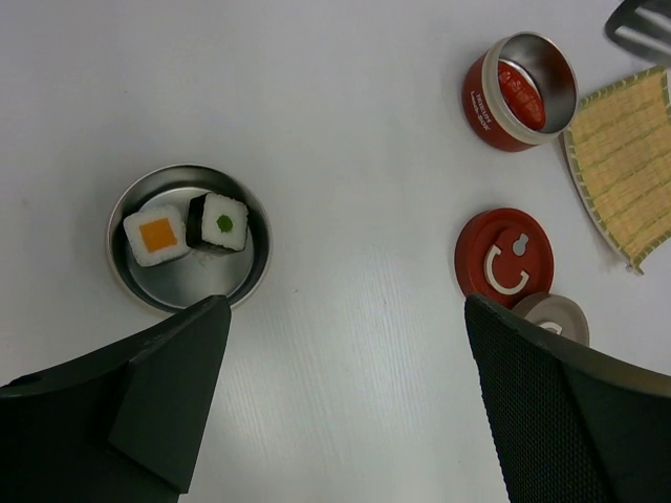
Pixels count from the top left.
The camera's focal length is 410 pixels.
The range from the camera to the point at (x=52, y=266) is 11.8 inches.
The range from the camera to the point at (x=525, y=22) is 19.3 inches.
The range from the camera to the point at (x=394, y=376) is 15.2 inches.
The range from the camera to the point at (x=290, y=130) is 14.7 inches.
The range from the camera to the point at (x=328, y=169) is 15.1 inches.
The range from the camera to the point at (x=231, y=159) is 13.9 inches.
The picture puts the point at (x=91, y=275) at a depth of 12.1 inches.
